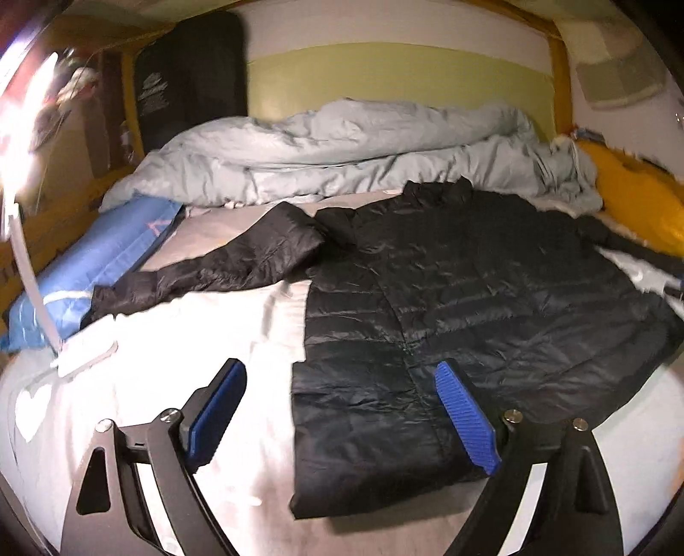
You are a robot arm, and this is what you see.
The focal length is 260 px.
Question: Would you say pixel 234,199 is behind pixel 276,114, depth-wise, from the camera's view? (Y/N)
Answer: N

Question: Checking: how far is pixel 361,178 from my camera right now?
Answer: 61.9 cm

Question: How far apart are pixel 234,199 and pixel 361,178 in real space, point to point?
Answer: 35.8 cm

Question: Report the depth value at pixel 517,459.
Answer: 4.8 cm

